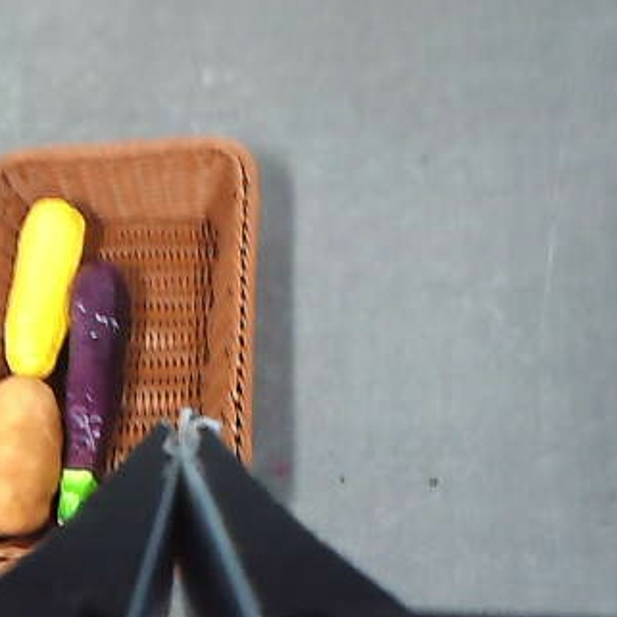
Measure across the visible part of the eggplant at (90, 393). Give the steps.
Real size ≈ 3.3 cm
Endpoints: (63, 391), (117, 396)
Apparent size = √((117 − 63)² + (396 − 391)²) = 54 px
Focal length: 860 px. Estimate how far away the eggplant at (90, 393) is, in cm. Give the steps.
Distance = focal length × real size / apparent size = 860 × 3.3 / 54 = 52.6 cm
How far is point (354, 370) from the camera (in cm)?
56.2
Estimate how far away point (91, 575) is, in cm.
8.4
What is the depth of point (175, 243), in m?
0.62
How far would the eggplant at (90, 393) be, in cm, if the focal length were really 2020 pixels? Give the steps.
Distance = focal length × real size / apparent size = 2020 × 3.3 / 54 = 123.4 cm
